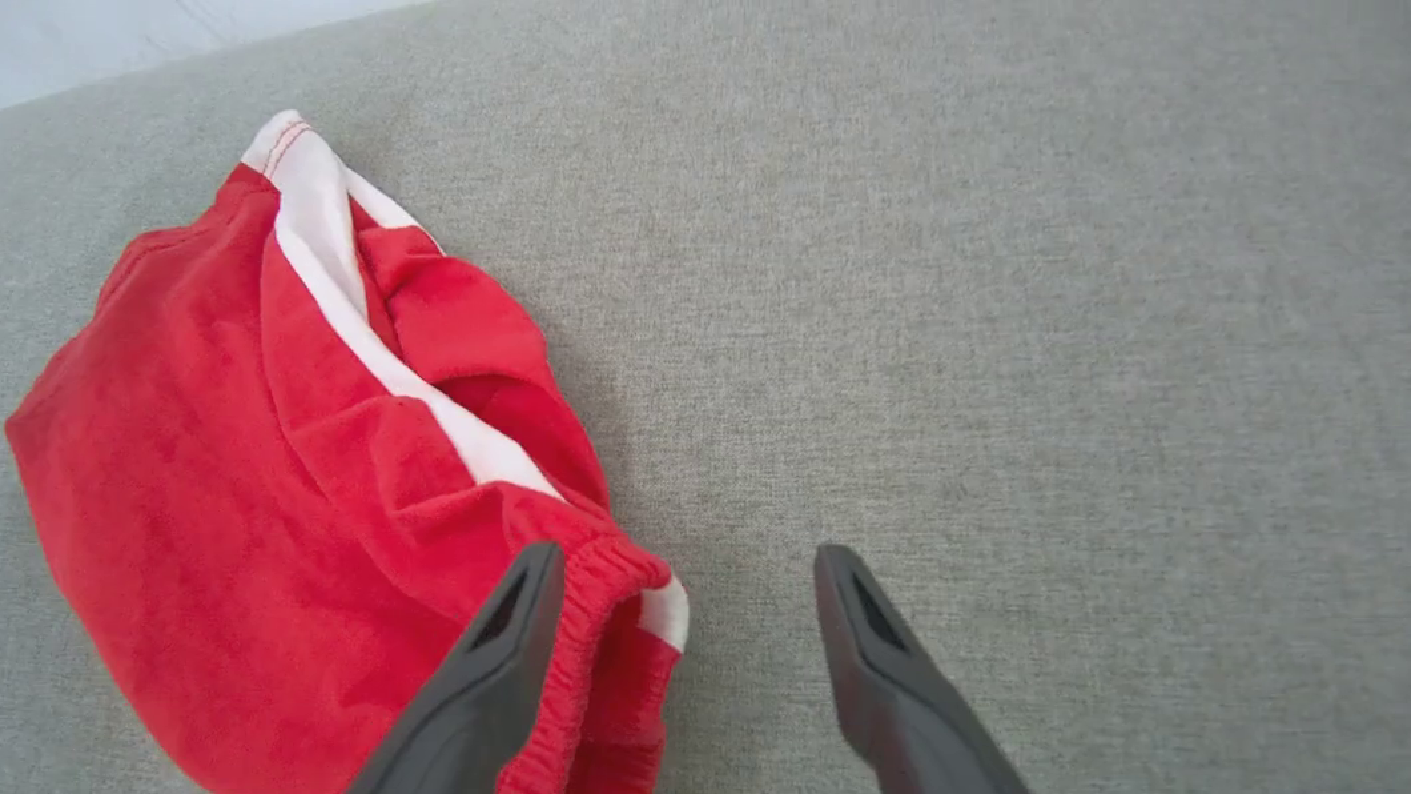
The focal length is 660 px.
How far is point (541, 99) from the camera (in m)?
0.288
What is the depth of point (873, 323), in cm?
20.9
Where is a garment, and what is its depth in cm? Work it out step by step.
Location: (278, 533)
Edge pixels: (199, 783), (550, 367)
Size in pixels = √((550 - 199)² + (783 - 367)²) = 544 px
Physical size ≈ 15.7 cm
Distance = focal length · physical size / size in pixels = 660 · 15.7 / 544 = 19.0 cm
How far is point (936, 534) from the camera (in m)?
0.184
